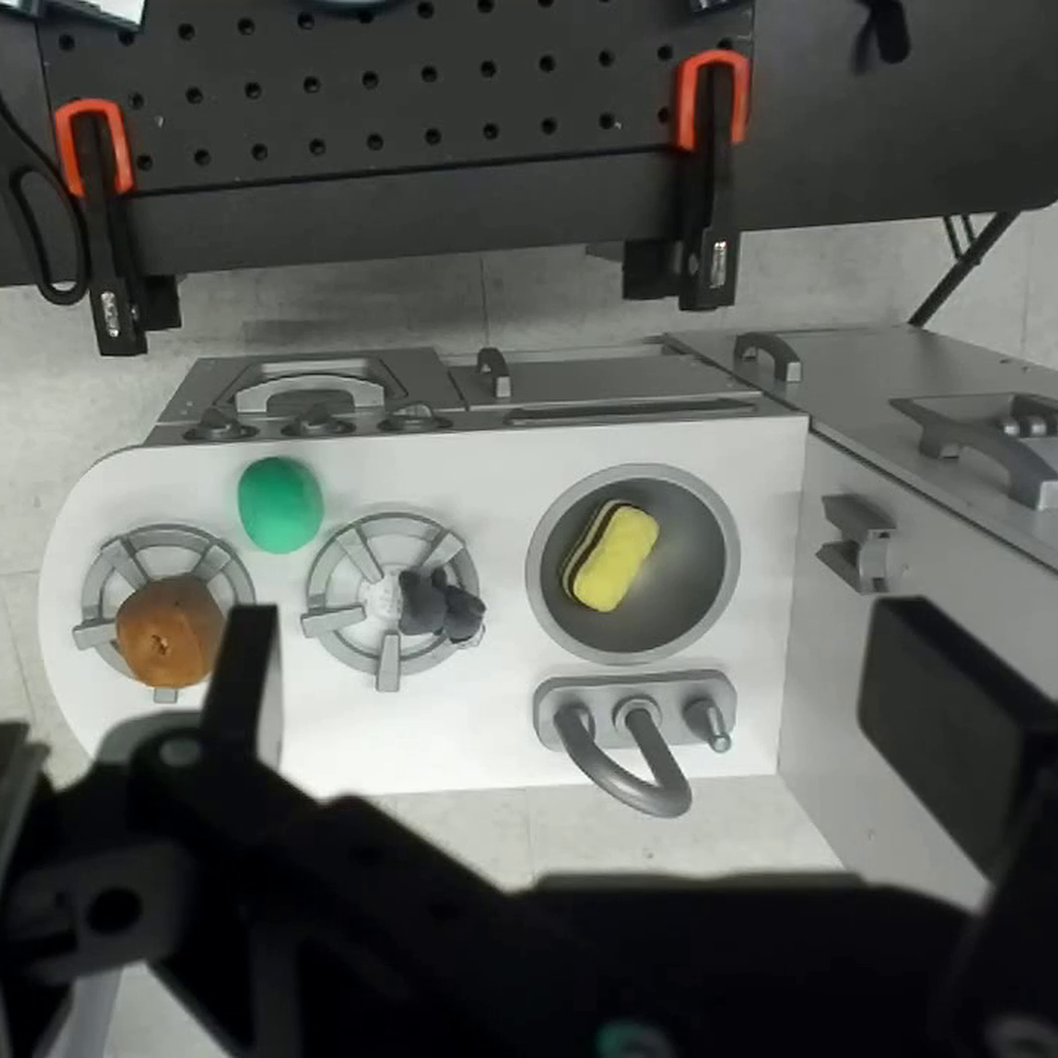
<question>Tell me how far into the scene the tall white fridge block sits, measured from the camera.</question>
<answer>Its depth is about 0.632 m.</answer>
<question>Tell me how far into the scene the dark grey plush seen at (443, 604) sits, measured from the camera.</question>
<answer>Its depth is about 0.820 m.</answer>
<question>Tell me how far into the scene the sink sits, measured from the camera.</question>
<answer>Its depth is about 0.840 m.</answer>
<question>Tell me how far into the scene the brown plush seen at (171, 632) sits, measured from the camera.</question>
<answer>Its depth is about 0.779 m.</answer>
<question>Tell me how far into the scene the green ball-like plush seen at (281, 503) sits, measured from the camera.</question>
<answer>Its depth is about 0.768 m.</answer>
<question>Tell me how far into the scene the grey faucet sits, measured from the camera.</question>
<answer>Its depth is about 0.838 m.</answer>
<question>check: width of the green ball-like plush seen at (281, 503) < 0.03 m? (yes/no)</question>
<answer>no</answer>
